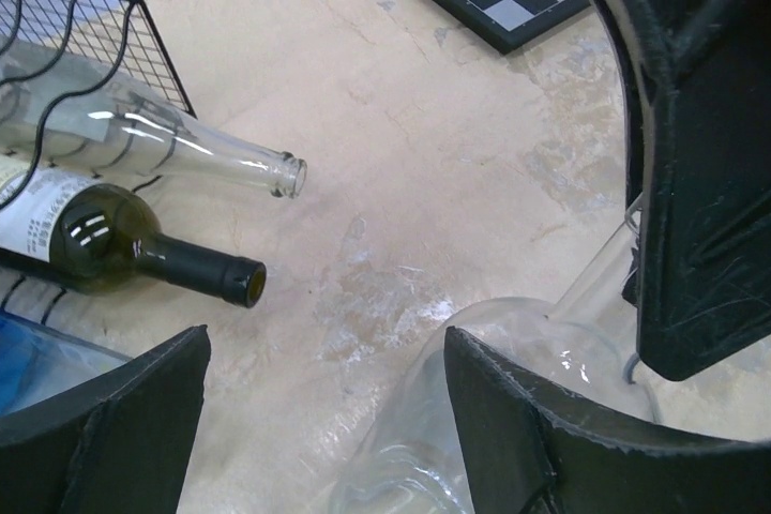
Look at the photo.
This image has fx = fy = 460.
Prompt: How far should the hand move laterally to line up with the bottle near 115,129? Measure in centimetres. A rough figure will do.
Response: left 16 cm

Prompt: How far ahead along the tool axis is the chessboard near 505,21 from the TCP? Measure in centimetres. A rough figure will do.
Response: 39 cm

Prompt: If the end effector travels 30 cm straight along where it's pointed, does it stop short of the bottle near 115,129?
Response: no

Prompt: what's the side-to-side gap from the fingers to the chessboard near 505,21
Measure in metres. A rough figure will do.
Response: right 0.16 m

